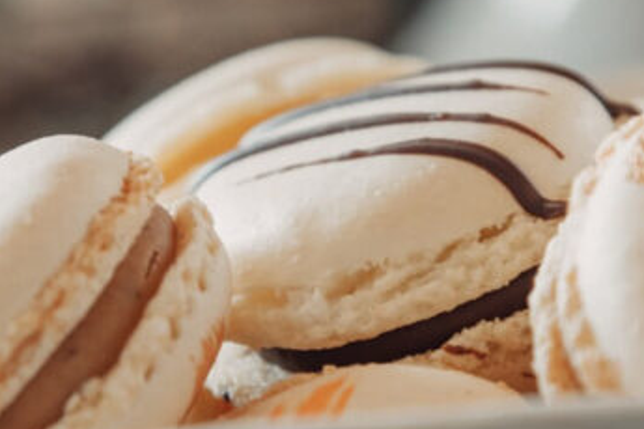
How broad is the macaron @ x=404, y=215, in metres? 0.043
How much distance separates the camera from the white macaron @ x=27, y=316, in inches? 11.5
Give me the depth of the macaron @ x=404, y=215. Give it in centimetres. 31.6
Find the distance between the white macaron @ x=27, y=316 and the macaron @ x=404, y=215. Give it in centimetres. 4.3
